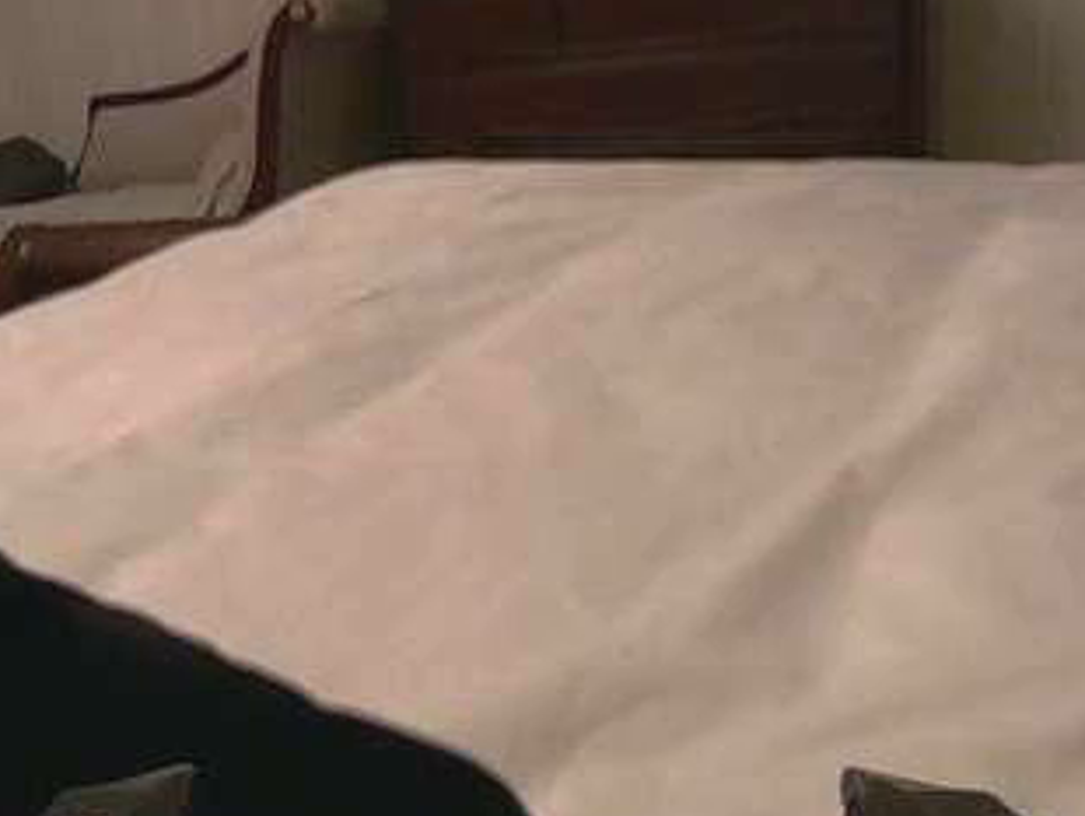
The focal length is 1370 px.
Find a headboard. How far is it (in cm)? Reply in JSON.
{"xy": [757, 33], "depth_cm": 272.0}
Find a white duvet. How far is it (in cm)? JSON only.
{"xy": [1076, 488], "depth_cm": 50.2}
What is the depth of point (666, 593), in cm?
48.4
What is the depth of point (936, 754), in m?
0.380
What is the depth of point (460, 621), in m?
0.489
